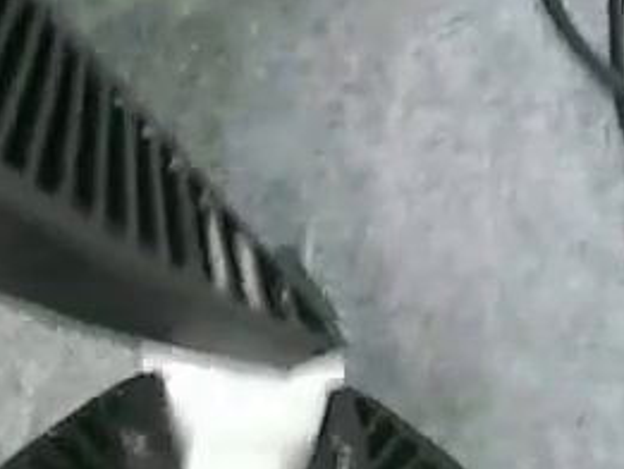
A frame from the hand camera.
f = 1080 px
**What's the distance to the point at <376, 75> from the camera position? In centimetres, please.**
26.6

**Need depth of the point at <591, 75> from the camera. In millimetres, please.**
289

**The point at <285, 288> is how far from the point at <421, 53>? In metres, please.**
0.160

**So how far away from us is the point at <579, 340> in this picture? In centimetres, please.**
29.4

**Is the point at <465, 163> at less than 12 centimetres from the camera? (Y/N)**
N

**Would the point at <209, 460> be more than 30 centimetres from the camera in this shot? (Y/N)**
N

